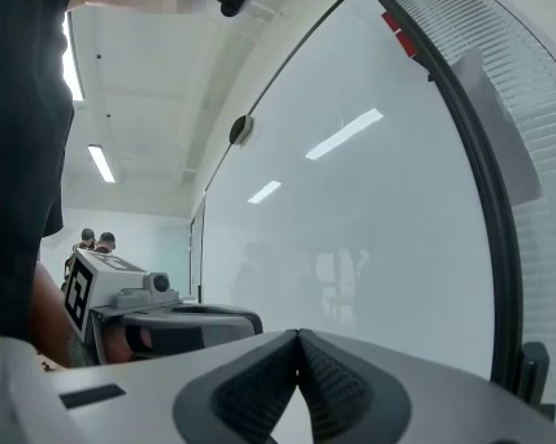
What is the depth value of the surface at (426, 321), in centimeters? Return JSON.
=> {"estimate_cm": 12.9}
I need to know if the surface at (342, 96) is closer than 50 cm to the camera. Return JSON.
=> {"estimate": true}
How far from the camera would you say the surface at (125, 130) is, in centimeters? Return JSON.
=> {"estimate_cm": 282.0}
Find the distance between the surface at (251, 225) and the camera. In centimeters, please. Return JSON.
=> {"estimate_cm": 49.1}
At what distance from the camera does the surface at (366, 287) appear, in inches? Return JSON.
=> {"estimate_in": 7.6}
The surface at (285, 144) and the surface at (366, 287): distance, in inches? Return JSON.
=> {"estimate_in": 12.1}
